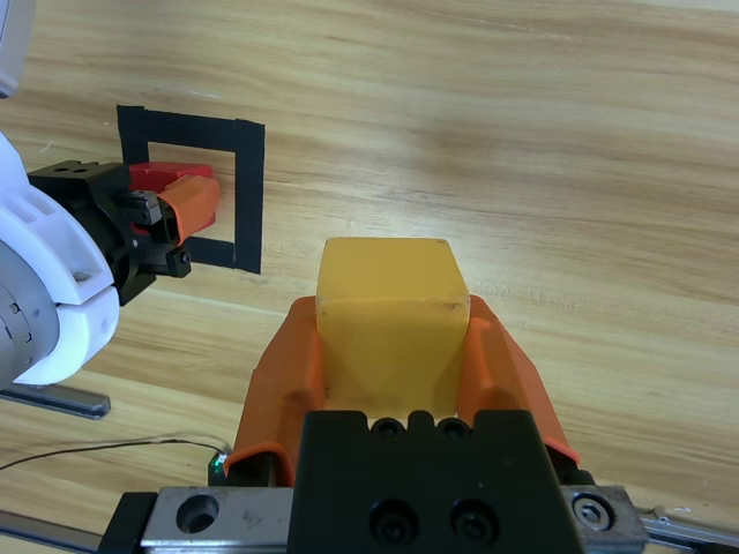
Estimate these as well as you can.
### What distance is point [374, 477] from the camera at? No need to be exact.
That's 0.07 m.

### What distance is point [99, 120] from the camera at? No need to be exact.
That's 0.30 m.

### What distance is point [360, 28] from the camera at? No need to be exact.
That's 0.25 m.

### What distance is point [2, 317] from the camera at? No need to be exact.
That's 0.15 m.

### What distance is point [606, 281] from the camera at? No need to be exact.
That's 0.28 m.

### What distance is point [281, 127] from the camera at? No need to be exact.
That's 0.28 m.

